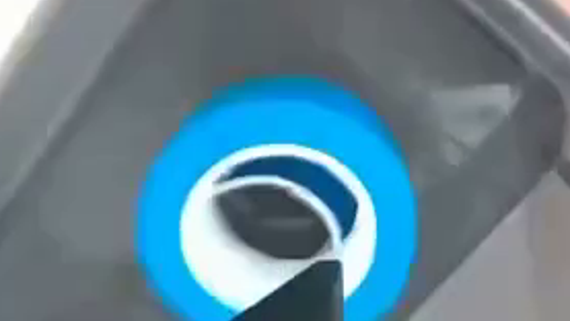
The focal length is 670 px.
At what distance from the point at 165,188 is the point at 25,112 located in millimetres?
77

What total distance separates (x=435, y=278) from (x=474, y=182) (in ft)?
0.12

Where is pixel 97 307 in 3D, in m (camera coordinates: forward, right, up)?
(0.227, -0.058, -0.047)

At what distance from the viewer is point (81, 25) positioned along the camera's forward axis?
197mm

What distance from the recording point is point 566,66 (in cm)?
18.5

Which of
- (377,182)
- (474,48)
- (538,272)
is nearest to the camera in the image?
(377,182)

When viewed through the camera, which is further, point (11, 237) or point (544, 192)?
point (11, 237)

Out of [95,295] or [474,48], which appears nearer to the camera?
[474,48]

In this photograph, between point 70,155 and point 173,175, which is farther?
point 70,155

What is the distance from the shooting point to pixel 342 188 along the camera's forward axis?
0.492 feet

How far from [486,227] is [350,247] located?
7.2 centimetres

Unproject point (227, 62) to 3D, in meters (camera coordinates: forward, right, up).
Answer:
(0.196, -0.015, 0.027)

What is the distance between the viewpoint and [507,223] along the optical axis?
0.668 ft

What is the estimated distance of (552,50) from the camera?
0.18 metres

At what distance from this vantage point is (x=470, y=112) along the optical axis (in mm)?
193

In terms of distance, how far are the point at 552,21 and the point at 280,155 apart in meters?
0.09

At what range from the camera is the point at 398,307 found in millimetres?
217

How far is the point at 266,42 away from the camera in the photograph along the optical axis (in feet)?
0.63

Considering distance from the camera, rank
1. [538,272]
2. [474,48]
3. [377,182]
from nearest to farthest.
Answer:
1. [377,182]
2. [474,48]
3. [538,272]

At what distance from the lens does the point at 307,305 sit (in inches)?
3.47

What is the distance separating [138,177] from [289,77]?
55 mm

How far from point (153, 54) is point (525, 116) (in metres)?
0.11

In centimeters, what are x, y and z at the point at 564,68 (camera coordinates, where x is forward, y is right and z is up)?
(18.6, 8.1, 2.7)
